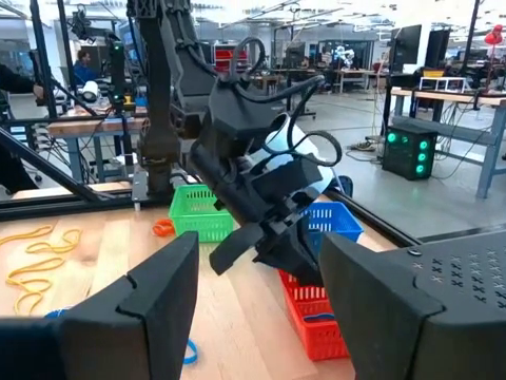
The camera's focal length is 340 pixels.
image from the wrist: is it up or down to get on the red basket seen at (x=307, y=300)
down
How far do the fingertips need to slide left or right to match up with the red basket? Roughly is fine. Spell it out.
right: eight centimetres
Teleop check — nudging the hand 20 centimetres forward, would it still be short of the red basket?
yes
